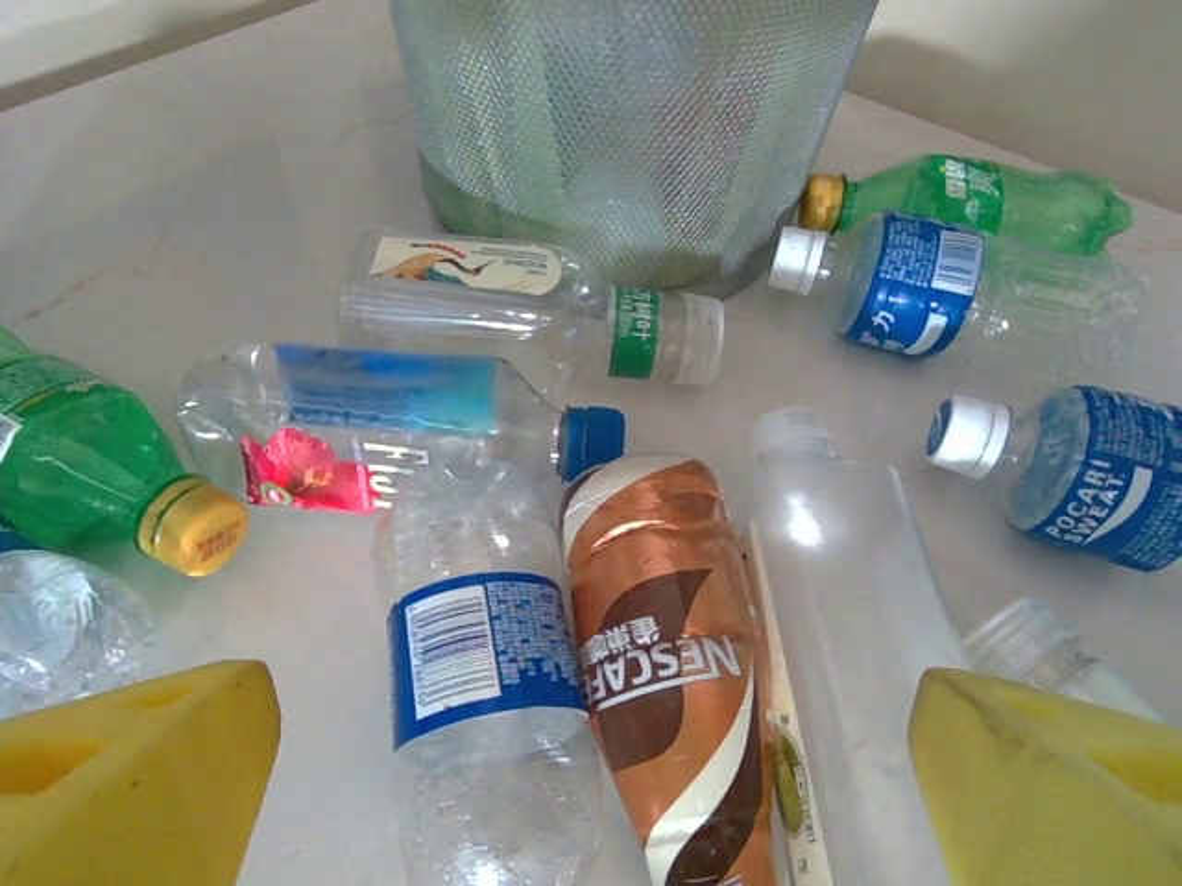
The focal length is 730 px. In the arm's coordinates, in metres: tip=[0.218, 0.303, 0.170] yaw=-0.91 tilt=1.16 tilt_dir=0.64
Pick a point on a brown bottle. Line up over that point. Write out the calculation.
Brown bottle: at (665, 685)
Spot straight below the gripper: (566, 863)
Offset right in the image ≈ 0.025 m
Offset up in the image ≈ 0.042 m
Image right, in the arm's axes = (cos(yaw), sin(yaw)) = (cos(-0.91), sin(-0.91)) = (0.614, -0.790)
Image up, in the arm's axes = (-sin(yaw), cos(yaw)) = (0.790, 0.614)
Move = offset right · image right + offset up · image up = 0.025 · (0.614, -0.790) + 0.042 · (0.790, 0.614) = (0.049, 0.006) m
New position = tip + move = (0.218, 0.303) + (0.049, 0.006) = (0.267, 0.309) m
Length of the move = √(0.049² + 0.006²) = 0.049 m
Lined up to begin with (within 0.02 m)? 0.049 ≥ 0.02, so no
